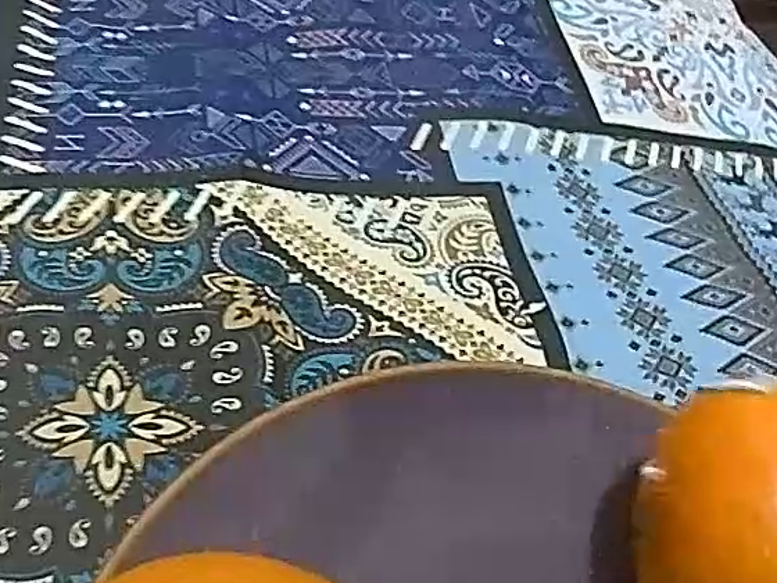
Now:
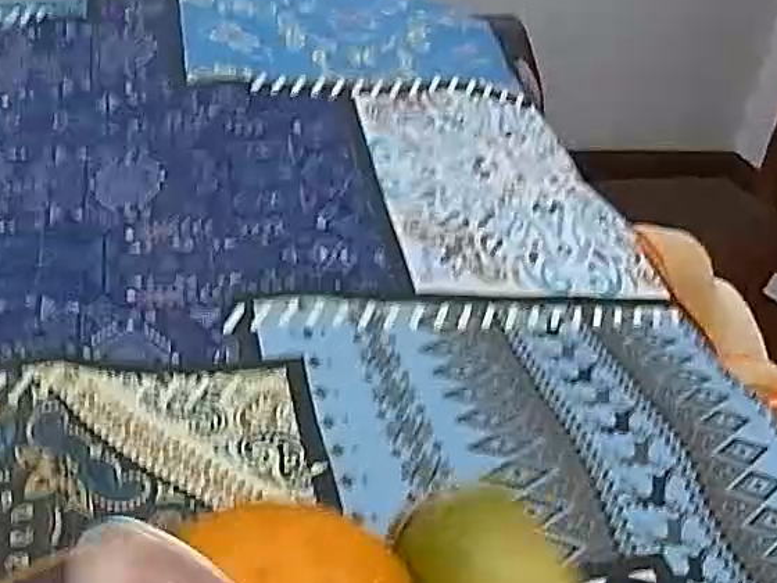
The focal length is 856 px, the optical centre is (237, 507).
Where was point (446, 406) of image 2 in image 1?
[652, 248]
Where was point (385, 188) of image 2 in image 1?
[556, 11]
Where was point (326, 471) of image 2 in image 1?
[545, 310]
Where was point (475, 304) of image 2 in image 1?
[661, 142]
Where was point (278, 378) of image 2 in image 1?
[477, 205]
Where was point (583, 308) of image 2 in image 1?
[763, 158]
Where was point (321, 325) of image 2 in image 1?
[513, 150]
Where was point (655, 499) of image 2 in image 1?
out of view
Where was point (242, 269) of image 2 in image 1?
[421, 86]
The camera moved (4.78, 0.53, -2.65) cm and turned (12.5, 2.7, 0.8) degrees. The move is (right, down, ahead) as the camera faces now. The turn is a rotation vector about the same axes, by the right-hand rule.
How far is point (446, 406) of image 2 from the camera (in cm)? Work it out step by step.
In image 1: (652, 248)
Lens distortion: too large to triangulate
Estimated depth ≈ 28.4 cm
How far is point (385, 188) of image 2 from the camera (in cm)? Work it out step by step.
In image 1: (556, 11)
Lens distortion: too large to triangulate
Estimated depth ≈ 36.0 cm
